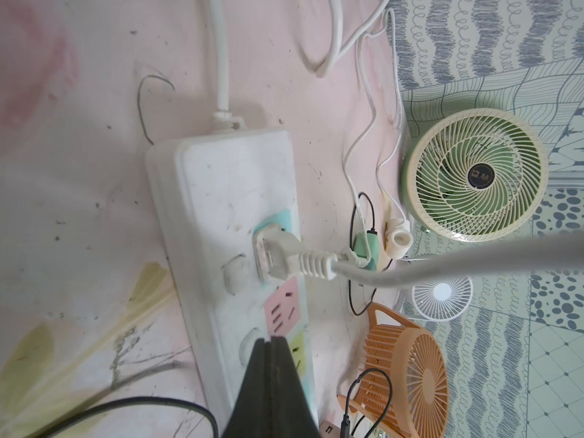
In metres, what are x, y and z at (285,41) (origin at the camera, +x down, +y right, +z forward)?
(-0.125, -0.005, 0.182)

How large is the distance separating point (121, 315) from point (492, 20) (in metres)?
0.554

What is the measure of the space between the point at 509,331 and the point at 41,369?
89.2cm

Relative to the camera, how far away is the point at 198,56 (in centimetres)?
12.2

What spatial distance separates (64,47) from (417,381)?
433mm

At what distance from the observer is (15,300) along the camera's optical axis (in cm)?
7.5

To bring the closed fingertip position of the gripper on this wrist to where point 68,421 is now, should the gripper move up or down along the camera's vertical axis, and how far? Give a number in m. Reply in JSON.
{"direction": "down", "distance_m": 0.026}

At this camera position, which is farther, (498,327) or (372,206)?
(498,327)

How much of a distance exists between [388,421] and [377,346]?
0.259ft

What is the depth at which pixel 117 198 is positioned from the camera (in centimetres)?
9.7

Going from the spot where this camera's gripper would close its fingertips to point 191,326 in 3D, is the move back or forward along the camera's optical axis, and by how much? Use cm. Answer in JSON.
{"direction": "forward", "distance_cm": 3.4}

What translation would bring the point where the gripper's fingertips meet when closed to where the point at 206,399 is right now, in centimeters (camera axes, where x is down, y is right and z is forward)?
(5.4, -4.4, 5.1)

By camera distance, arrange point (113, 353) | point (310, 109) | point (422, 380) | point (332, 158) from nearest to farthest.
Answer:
point (113, 353), point (310, 109), point (332, 158), point (422, 380)

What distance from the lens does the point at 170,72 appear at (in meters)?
0.111

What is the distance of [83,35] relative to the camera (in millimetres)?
83

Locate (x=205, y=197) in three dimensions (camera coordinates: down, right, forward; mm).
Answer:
(-9, -38, 104)

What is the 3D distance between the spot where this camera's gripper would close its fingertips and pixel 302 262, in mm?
43

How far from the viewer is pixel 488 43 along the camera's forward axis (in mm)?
410

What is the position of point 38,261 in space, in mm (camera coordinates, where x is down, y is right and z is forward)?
(14, -89, 78)

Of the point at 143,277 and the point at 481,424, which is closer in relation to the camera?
the point at 143,277

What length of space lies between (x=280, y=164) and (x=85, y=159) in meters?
0.092

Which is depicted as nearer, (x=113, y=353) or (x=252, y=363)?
(x=252, y=363)

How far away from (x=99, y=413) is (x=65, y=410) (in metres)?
0.014

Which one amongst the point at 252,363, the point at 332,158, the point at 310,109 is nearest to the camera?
the point at 252,363

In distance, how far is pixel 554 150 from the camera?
0.618 m

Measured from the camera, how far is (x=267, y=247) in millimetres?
135

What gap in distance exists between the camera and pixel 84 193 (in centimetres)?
8.8
